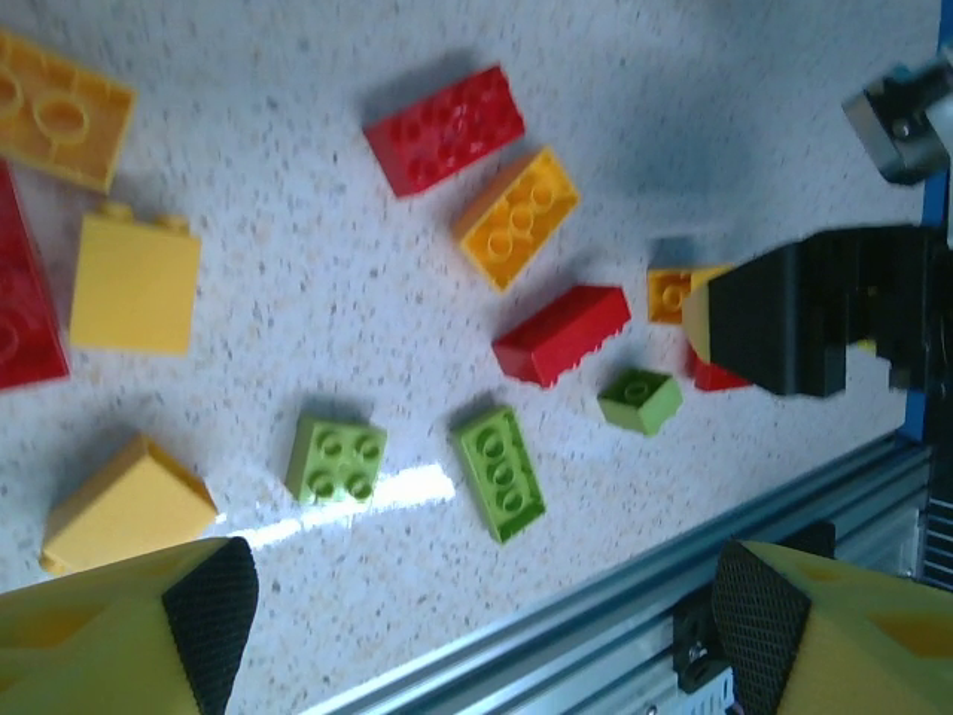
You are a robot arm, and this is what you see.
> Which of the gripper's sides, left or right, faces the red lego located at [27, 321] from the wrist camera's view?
left
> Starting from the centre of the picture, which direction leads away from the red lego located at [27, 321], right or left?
right
